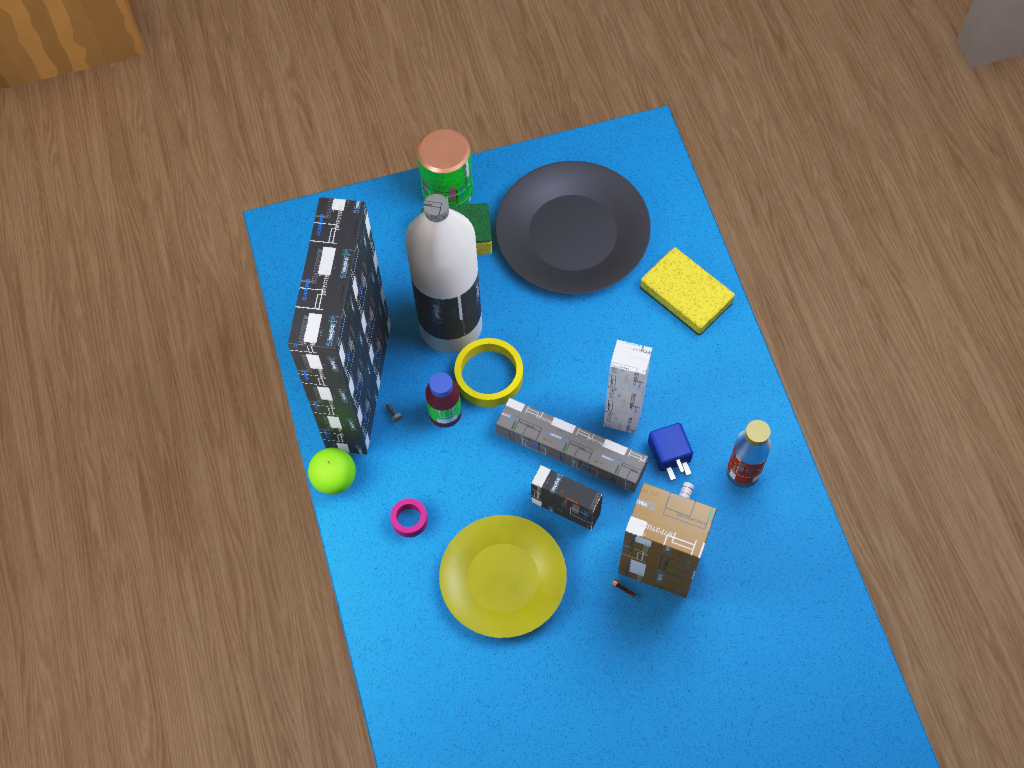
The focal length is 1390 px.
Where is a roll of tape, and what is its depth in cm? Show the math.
Position in the image: (487, 347)
Endpoints: (455, 372), (522, 372)
Apparent size = 522 − 455 = 67 px
Physical size ≈ 9.4 cm
Distance from the camera = focal length × physical size ÷ apparent size = 1390 × 9.4 ÷ 67 = 195.0 cm
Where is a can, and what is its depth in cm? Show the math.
Position in the image: (446, 166)
Endpoints: (419, 169), (470, 165)
Apparent size = √((470 − 419)² + (169 − 165)²) = 51 px
Physical size ≈ 7.1 cm
Distance from the camera = focal length × physical size ÷ apparent size = 1390 × 7.1 ÷ 51 = 193.5 cm
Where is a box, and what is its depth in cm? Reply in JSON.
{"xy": [626, 386], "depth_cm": 174.0}
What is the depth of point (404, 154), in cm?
289.4
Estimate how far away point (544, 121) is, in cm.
292.3
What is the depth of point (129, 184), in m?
2.874
